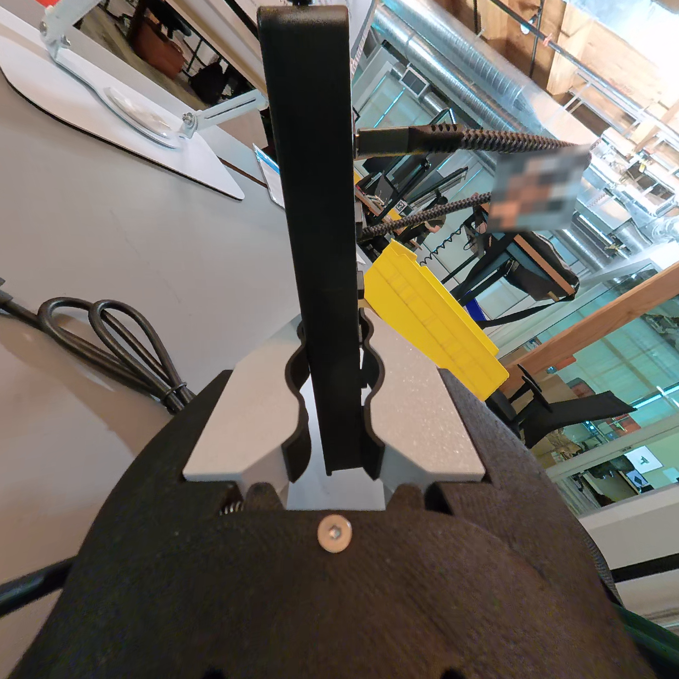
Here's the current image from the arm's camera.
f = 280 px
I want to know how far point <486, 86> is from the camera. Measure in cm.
411.7 centimetres.
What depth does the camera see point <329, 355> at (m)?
0.106 metres.
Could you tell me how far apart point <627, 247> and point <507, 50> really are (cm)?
344.4 centimetres.
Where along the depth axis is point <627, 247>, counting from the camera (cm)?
426.6 centimetres.
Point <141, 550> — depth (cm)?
5.1 centimetres.
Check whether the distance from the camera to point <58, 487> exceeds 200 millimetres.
No.
